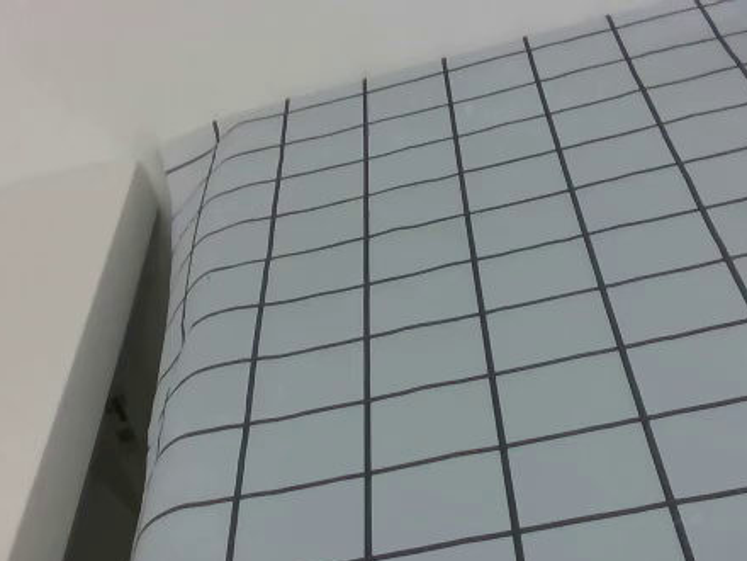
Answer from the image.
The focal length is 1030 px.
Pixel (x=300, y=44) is 33 mm above the bed.
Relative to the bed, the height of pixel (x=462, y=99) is 0 mm.
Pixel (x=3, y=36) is 82 mm above the bed.
